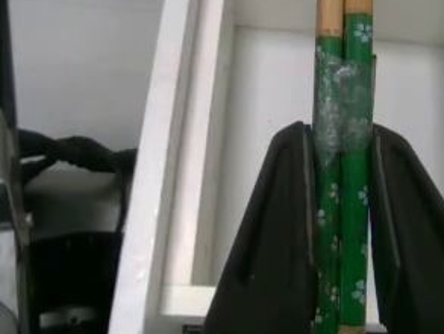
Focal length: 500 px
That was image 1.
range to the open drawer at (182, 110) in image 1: 34.4 centimeters
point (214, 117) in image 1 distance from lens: 38.6 centimeters
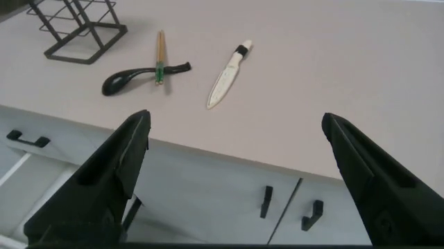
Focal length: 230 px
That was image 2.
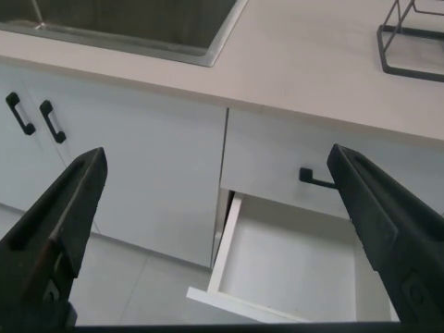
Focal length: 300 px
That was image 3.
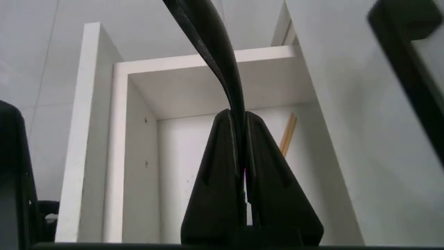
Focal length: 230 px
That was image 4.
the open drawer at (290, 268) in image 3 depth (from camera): 70.7 centimeters
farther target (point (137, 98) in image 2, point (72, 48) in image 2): Point (72, 48) in image 2
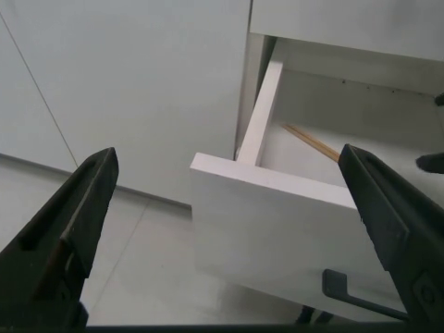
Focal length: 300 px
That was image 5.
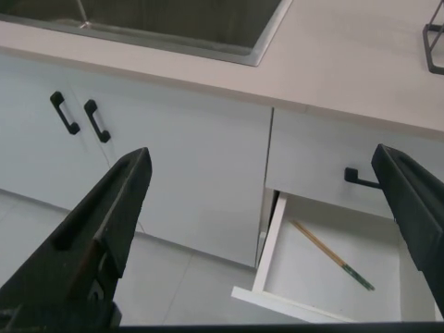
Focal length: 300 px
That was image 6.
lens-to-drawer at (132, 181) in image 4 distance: 24.4 centimeters
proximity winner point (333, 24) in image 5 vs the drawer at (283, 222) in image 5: The drawer at (283, 222) in image 5
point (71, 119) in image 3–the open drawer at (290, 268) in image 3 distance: 56.6 centimeters
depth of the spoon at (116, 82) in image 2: 38.0 centimeters
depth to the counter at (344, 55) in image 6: 47.2 centimeters
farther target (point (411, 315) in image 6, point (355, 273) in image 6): Point (355, 273) in image 6
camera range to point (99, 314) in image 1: 63.1 centimeters
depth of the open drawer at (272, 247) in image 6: 58.5 centimeters
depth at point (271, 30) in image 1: 53.0 centimeters
